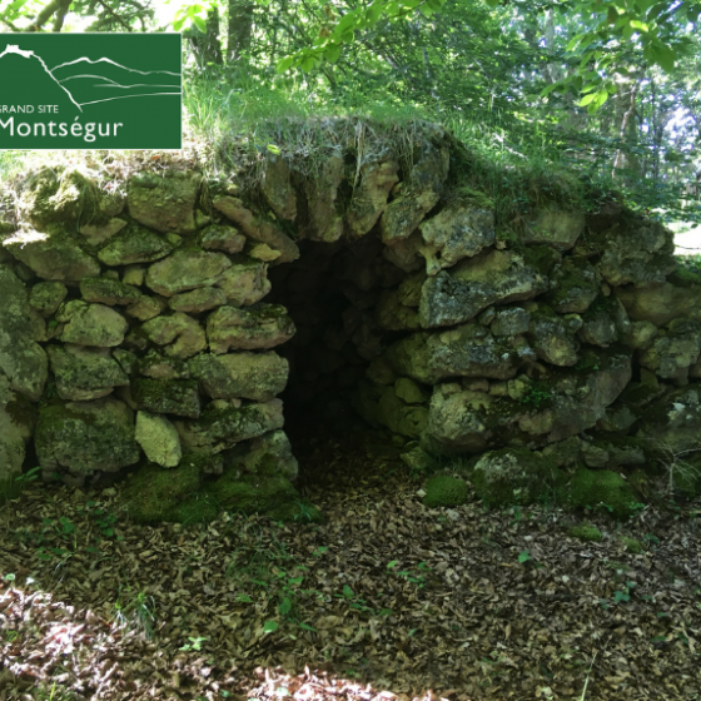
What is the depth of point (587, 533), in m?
4.141
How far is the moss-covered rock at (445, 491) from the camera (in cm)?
448.4
